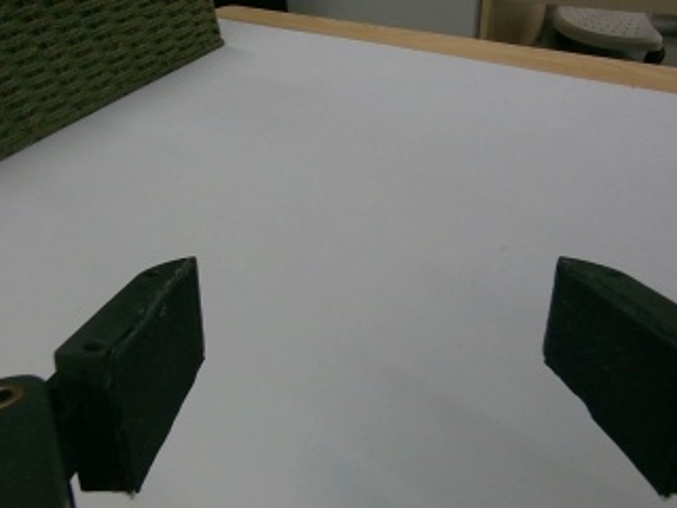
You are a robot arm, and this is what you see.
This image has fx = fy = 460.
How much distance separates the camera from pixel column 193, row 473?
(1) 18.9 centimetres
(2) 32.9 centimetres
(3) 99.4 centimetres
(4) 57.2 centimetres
(1)
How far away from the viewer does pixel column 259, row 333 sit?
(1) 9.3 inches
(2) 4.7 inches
(1)
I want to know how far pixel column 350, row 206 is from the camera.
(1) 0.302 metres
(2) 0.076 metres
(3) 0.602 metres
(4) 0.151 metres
(1)
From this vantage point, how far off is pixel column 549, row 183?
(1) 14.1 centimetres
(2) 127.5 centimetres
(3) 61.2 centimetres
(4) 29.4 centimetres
(4)
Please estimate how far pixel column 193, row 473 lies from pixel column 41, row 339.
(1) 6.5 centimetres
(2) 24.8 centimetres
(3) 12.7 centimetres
(3)
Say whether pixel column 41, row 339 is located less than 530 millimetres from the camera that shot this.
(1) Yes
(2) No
(1)
